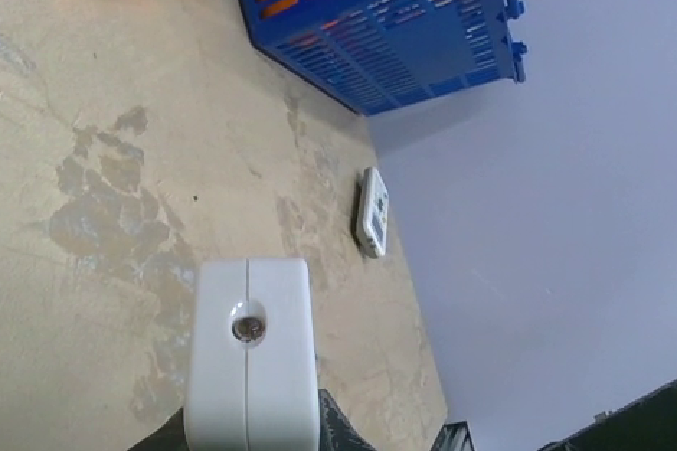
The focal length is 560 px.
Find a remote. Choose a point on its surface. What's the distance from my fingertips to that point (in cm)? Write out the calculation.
Where the fingertips would meet: pixel (267, 401), depth ≈ 14.8 cm
Remote: pixel (248, 391), depth ≈ 8.4 cm
Forward = object depth - fingertip depth = 8.4 - 14.8 = -6.4 cm
Right of the fingertips ≈ 0.1 cm
Down from the fingertips ≈ -1.2 cm
Distance = sqrt(forward^2 + right^2 + down^2) = sqrt((-6.4)^2 + 0.1^2 + (-1.2)^2) = 6.5 cm
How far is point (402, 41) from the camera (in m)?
0.522
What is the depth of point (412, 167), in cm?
81.0
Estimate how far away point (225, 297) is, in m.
0.093
